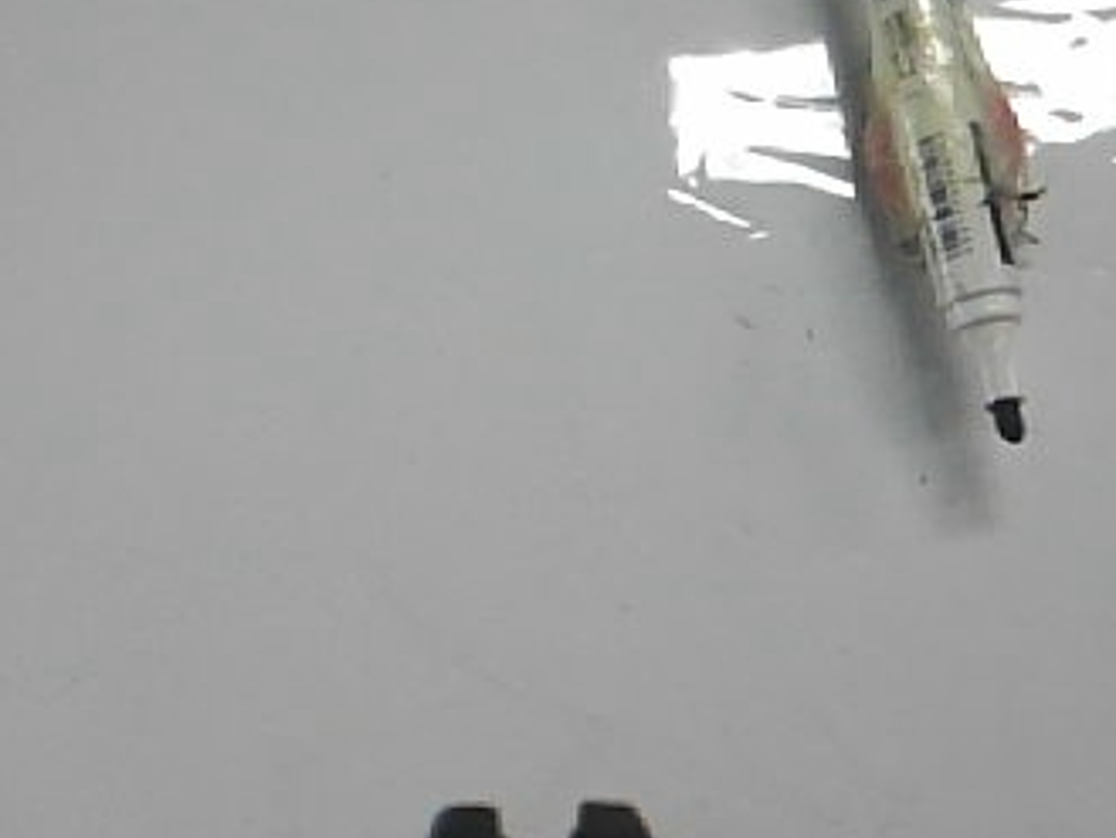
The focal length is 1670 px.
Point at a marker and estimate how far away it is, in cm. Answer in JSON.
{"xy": [944, 164], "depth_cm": 30.0}
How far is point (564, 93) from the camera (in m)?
0.337
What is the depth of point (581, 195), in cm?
33.0
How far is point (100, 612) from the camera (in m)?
0.311
